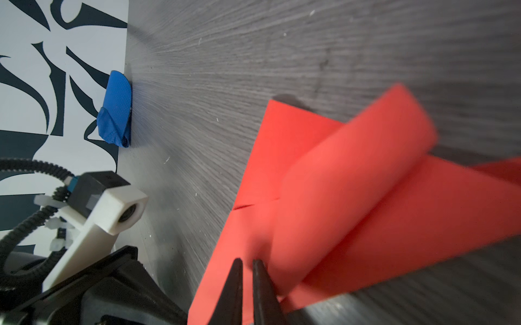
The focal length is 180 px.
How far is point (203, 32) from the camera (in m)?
0.152
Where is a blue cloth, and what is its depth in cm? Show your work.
Location: (113, 119)
Edge pixels: (113, 143), (115, 70)
Apparent size = √((115 - 113)² + (143 - 70)²) = 73 px
True size ≈ 15.1 cm
Distance from the camera = focal length · true size / apparent size = 180 · 15.1 / 73 = 37.2 cm
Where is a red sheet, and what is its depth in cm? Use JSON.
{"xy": [433, 208], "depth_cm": 4.9}
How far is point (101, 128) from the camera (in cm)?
39.4
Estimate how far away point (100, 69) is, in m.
0.514
